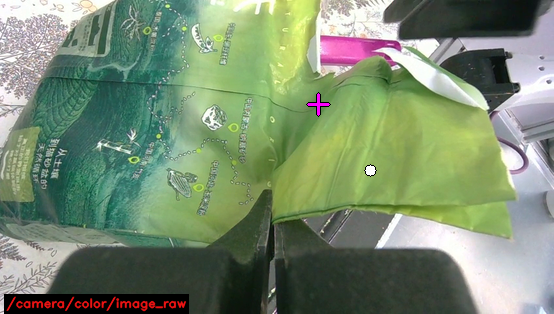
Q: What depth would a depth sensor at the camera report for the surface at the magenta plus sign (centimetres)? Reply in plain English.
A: 15.8 centimetres or so.
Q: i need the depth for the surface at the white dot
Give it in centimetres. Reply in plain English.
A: It's roughly 10.9 centimetres from the lens.
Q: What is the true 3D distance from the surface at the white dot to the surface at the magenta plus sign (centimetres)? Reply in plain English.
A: I'd say 6.1 centimetres.
